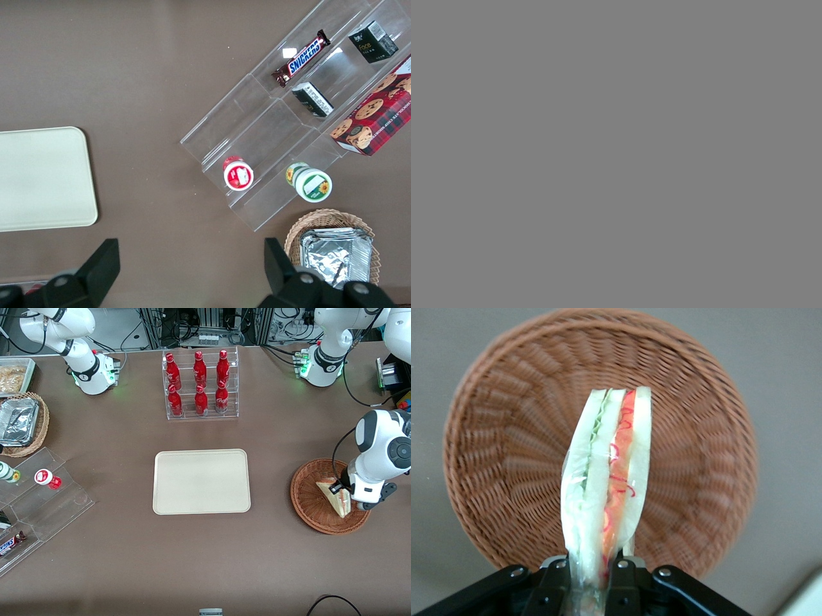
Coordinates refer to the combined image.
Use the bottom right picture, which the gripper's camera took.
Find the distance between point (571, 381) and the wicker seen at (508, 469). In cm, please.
Approximately 12.0 centimetres.
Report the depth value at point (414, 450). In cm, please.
I'd say 29.3 centimetres.
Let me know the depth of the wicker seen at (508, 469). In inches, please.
I'd say 10.9 inches.
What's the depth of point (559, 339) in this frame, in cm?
It's about 21.3 centimetres away.
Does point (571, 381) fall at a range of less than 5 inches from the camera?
no
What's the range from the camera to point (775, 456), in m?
The depth is 0.278 metres.
